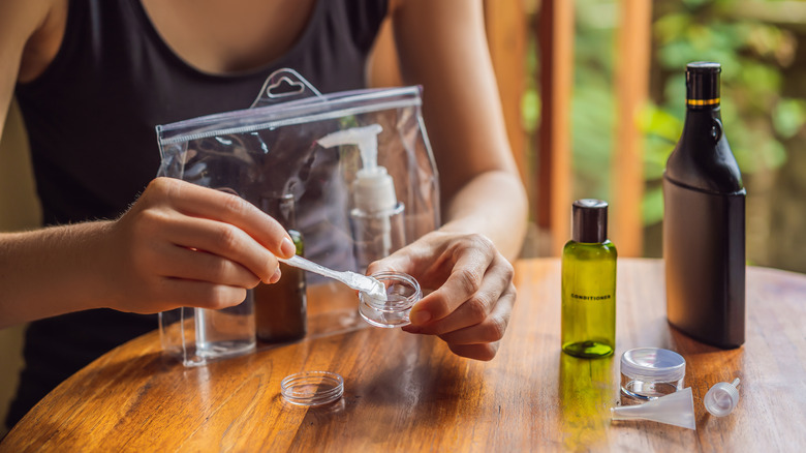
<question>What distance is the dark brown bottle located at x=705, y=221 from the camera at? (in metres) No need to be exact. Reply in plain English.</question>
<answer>The camera is 0.75 m from the dark brown bottle located at x=705, y=221.</answer>
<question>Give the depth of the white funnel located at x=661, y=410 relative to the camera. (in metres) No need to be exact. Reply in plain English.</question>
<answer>I'd say 0.68 m.</answer>
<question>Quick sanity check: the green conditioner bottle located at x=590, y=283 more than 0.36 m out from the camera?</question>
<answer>yes</answer>
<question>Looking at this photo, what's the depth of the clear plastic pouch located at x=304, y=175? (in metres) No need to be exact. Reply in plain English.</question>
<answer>Its depth is about 0.82 m.</answer>
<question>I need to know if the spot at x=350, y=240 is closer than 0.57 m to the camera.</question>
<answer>no</answer>
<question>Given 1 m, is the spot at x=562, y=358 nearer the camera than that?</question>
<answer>yes</answer>
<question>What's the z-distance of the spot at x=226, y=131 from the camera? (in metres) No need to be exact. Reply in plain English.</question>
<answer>Close to 0.78 m.</answer>
